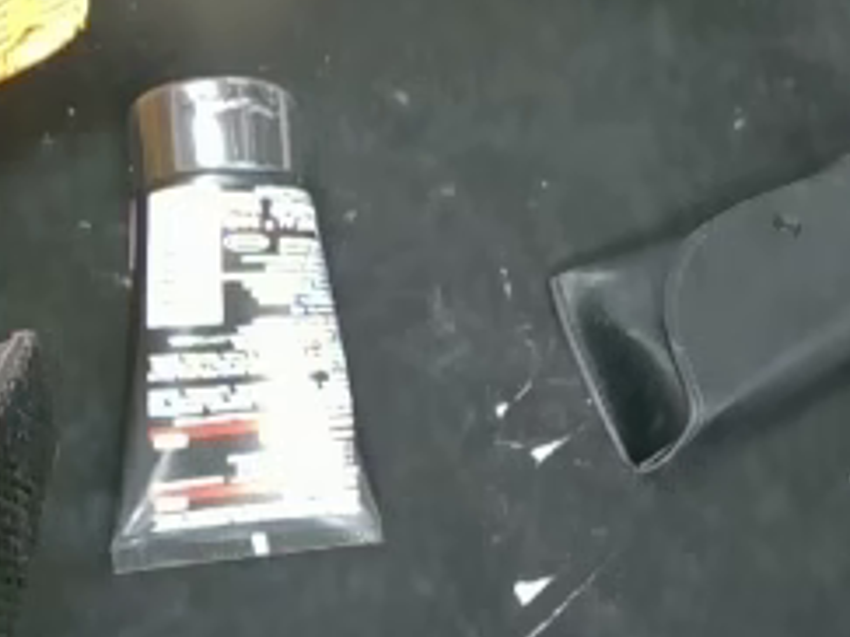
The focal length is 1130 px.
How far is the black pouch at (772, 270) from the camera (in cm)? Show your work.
Real size ≈ 6.5 cm
Opposite edges: (739, 203), (825, 375)
Size in pixels = √((825 − 739)² + (375 − 203)²) = 192 px
Depth = focal length × real size ÷ size in pixels = 1130 × 6.5 ÷ 192 = 38.3 cm
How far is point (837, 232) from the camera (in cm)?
39.1
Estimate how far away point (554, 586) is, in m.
0.338
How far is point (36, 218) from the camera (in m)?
0.323
